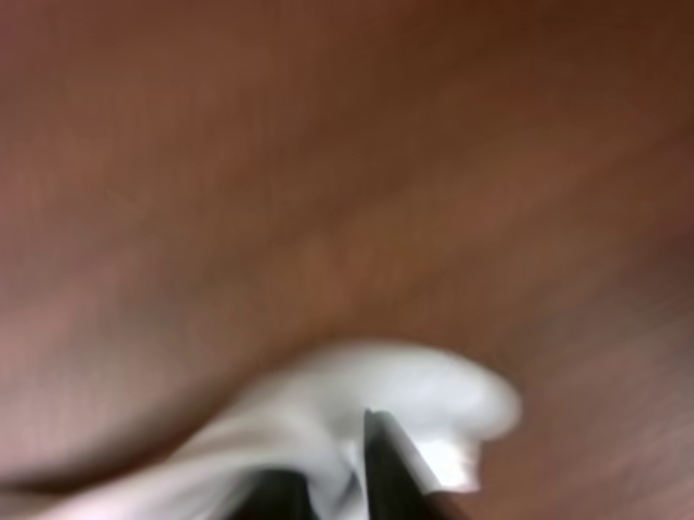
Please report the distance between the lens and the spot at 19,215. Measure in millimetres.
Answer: Estimated at 273 mm.
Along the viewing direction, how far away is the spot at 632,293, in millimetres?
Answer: About 245 mm from the camera.
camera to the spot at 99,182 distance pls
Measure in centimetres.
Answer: Roughly 27 cm from the viewpoint.
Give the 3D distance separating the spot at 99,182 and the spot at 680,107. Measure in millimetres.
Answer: 328 mm or so.
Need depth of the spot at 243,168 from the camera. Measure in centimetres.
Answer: Around 27 cm.
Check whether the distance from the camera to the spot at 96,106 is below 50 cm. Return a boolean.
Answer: True
